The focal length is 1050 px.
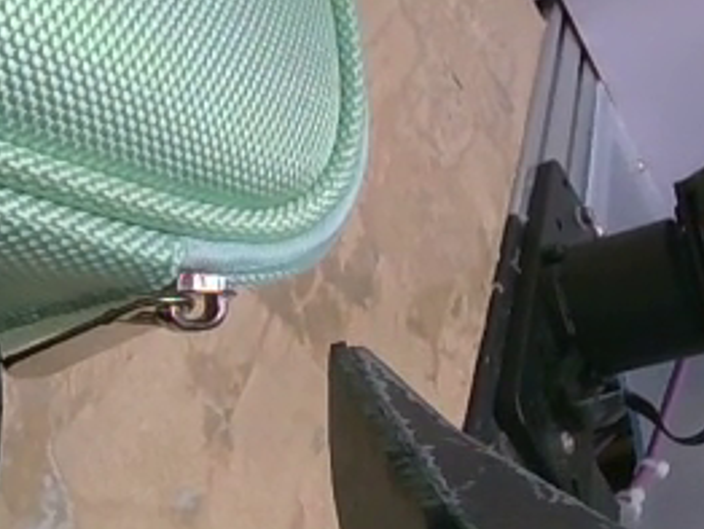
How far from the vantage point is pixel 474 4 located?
58.1 cm

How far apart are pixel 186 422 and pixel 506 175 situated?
12.29 inches

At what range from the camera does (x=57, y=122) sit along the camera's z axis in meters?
0.102

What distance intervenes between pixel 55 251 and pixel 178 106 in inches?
0.90

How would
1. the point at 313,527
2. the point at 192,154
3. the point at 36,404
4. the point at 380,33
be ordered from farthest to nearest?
1. the point at 380,33
2. the point at 313,527
3. the point at 36,404
4. the point at 192,154

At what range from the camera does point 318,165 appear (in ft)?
0.469

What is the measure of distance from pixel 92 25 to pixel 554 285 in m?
0.405

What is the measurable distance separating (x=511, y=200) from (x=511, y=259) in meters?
0.047

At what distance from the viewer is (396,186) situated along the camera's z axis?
0.420 metres

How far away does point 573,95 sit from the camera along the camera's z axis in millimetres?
694

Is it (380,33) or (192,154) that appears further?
(380,33)

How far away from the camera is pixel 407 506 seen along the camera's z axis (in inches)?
3.73

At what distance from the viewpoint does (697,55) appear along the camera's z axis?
743 mm

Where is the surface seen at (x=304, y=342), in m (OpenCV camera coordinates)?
(-0.015, 0.024, 0.328)

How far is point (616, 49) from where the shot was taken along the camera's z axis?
749 millimetres

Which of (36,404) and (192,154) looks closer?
(192,154)

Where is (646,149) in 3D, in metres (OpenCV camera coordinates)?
(0.212, -0.086, 0.791)

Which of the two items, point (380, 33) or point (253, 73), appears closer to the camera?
point (253, 73)

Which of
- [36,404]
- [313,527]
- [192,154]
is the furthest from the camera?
[313,527]

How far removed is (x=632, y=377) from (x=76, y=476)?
38.5cm

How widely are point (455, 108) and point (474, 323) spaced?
0.114 metres

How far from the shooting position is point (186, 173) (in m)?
0.117

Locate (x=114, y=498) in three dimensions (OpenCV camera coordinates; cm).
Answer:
(-5.4, 5.3, 23.5)
